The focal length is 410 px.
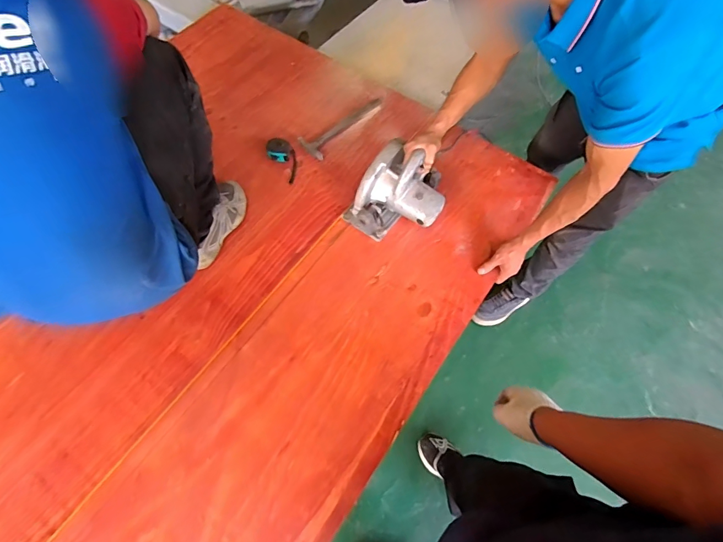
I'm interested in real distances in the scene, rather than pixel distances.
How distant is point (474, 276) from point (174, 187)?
72.1 centimetres

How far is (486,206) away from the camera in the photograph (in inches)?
44.36

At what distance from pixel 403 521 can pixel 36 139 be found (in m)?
1.33

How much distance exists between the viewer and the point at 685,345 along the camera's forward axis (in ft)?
4.89

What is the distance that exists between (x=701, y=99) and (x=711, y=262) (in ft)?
3.74

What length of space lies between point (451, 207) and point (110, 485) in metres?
1.01

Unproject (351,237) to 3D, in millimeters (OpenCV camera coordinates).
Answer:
(-27, -89, 1096)

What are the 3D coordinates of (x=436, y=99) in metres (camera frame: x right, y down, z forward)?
(0.258, -0.593, 1.413)

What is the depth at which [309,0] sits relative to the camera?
72.01 inches

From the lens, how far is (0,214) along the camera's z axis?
0.59m

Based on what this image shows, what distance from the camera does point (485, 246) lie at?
1082 mm

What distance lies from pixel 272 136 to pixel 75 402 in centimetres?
85.7

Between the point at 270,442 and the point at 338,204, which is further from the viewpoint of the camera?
the point at 338,204

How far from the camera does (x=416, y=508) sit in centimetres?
128.1

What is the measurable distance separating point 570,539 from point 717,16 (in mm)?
770

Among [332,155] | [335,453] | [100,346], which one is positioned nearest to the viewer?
[335,453]

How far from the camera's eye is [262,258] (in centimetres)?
104.7

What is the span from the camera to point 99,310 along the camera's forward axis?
77.2cm

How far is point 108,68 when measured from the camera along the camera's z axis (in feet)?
2.12

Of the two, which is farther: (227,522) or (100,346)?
(100,346)

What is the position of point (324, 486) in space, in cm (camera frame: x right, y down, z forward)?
(-7.5, 44.3, 84.2)

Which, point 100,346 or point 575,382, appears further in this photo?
point 575,382

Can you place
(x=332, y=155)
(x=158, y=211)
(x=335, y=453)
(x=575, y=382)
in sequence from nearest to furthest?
(x=158, y=211) → (x=335, y=453) → (x=332, y=155) → (x=575, y=382)
